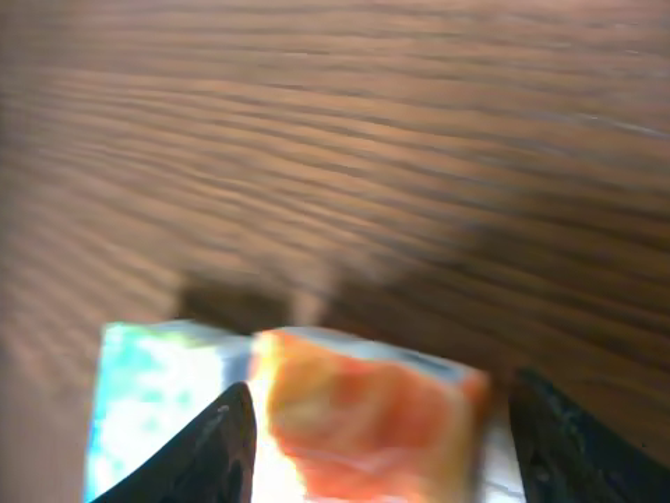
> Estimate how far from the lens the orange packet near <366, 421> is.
About 91 millimetres.
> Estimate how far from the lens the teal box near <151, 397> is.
About 129 millimetres.
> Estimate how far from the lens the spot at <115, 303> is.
About 189 millimetres.
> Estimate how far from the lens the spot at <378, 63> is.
About 133 millimetres.
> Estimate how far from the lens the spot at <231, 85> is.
About 165 millimetres.
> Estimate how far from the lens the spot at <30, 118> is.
About 239 millimetres.
